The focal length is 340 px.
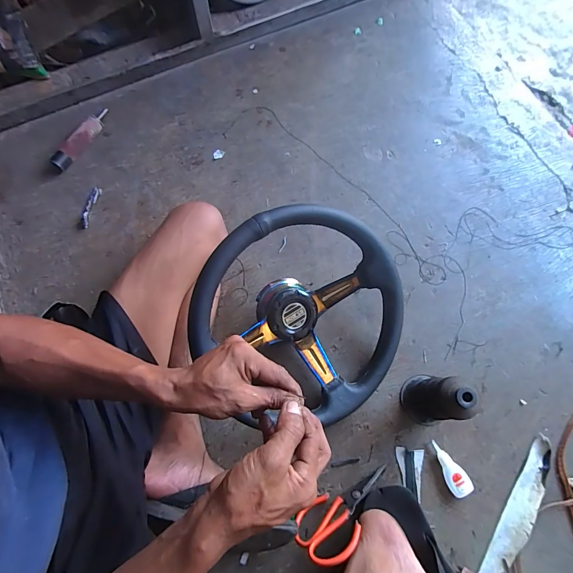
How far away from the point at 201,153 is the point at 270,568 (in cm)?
76.6

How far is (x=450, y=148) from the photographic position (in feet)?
2.514

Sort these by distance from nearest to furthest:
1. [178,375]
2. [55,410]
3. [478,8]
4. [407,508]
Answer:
[178,375] → [55,410] → [407,508] → [478,8]

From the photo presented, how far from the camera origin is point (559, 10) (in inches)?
43.99

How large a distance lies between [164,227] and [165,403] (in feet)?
1.006

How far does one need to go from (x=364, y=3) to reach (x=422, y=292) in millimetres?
776

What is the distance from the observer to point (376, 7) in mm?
905

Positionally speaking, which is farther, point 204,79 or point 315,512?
point 204,79

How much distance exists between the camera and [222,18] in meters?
0.829

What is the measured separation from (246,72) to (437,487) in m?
0.935

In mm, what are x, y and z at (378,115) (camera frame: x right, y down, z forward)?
(206, -384, 795)

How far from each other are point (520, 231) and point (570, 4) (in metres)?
0.972

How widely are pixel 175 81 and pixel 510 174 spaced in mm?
768

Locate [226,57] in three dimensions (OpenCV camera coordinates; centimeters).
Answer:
(-14.4, -54.3, 83.6)

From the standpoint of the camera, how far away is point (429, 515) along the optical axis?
1.716ft

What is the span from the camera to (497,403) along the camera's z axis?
22.88 inches

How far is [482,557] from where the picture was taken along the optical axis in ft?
1.668

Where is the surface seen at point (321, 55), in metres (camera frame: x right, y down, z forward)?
(0.082, -0.547, 0.842)

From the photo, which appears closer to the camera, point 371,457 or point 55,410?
point 55,410

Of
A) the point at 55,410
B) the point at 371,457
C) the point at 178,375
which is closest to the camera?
the point at 178,375

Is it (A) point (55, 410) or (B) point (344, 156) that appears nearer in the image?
(A) point (55, 410)

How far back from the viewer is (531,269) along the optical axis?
668mm

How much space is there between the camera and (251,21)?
0.835 metres
